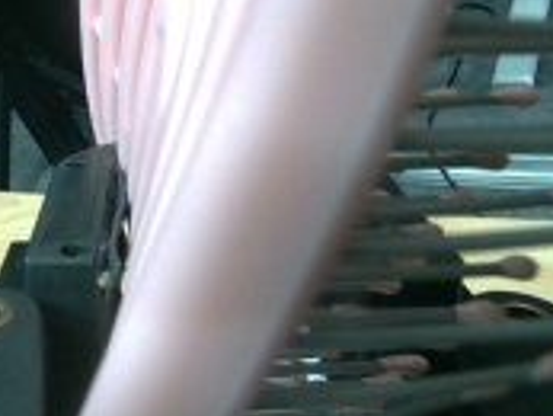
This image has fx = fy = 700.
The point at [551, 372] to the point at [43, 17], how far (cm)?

About 143.6 centimetres, straight-line.

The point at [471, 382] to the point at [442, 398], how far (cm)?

About 0.3 centimetres, straight-line.

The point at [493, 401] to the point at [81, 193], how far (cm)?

About 5.5 centimetres, straight-line.

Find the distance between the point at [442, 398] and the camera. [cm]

Close to 6.9 centimetres.

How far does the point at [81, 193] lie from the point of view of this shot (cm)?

Depth: 9.3 centimetres.

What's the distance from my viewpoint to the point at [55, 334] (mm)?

About 76 millimetres from the camera.

